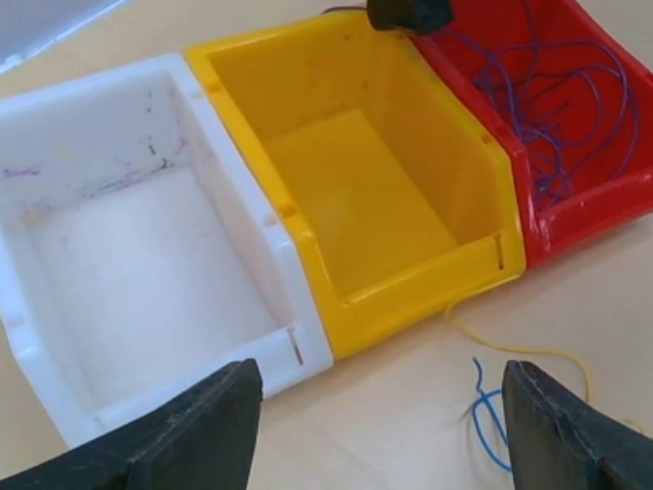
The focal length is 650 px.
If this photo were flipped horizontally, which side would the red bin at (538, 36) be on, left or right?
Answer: left
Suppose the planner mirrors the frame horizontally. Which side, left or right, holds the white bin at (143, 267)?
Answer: right
